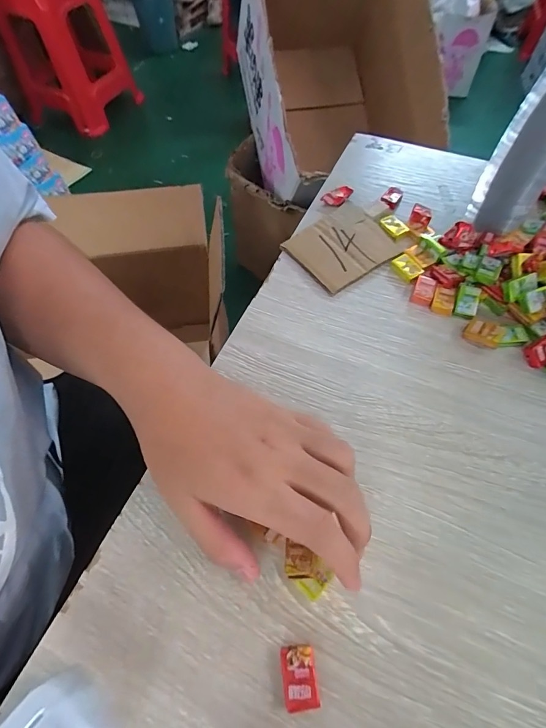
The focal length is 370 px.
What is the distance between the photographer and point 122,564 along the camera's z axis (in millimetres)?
222

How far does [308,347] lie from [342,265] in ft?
0.29

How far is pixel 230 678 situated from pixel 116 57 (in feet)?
7.85

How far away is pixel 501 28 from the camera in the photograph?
151.6 centimetres

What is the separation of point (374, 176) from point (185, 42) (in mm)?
2560

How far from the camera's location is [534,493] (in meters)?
0.24

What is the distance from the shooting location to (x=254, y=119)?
0.99 meters

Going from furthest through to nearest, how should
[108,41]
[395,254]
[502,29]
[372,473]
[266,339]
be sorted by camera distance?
[108,41] → [502,29] → [395,254] → [266,339] → [372,473]

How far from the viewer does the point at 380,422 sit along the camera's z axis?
267 mm

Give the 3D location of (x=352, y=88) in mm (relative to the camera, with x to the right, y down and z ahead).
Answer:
(217, -750, 999)

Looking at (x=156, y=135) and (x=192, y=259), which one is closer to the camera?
(x=192, y=259)

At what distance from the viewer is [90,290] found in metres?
0.28

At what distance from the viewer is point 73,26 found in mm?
1684

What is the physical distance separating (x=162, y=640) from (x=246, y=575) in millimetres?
58

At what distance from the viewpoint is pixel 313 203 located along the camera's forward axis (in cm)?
38.7

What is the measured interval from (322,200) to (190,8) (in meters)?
2.58

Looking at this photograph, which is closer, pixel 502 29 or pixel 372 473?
pixel 372 473

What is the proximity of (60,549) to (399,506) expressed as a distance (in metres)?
0.30

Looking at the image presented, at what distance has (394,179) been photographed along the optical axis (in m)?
0.40

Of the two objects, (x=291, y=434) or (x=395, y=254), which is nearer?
(x=291, y=434)

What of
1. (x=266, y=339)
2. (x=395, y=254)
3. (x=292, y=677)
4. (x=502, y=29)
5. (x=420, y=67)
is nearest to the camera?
(x=292, y=677)

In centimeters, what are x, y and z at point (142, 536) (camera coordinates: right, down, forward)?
(-8.2, 10.8, 23.0)

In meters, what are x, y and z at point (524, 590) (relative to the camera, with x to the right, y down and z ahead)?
(0.145, 0.131, 0.212)
